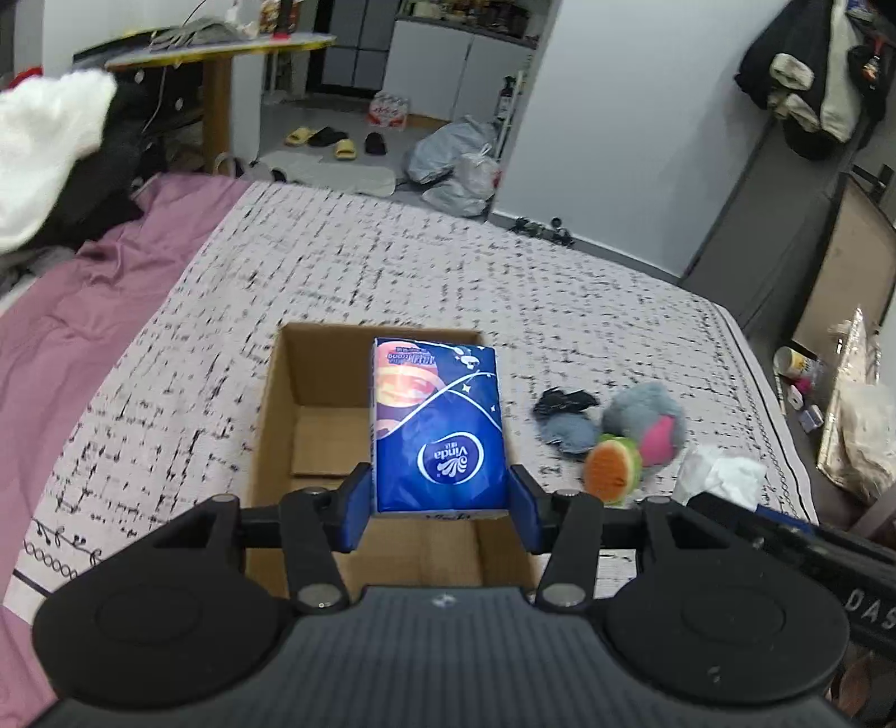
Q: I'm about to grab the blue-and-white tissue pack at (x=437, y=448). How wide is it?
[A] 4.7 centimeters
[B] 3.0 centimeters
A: A
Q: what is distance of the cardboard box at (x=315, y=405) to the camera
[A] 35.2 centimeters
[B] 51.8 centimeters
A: A
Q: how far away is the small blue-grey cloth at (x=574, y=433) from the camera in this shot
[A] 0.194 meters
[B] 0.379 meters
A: B
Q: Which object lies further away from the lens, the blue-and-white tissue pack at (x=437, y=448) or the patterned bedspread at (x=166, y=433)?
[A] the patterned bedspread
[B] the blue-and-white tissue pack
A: A
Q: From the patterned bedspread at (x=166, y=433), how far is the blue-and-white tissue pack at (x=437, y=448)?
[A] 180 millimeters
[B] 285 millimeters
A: B
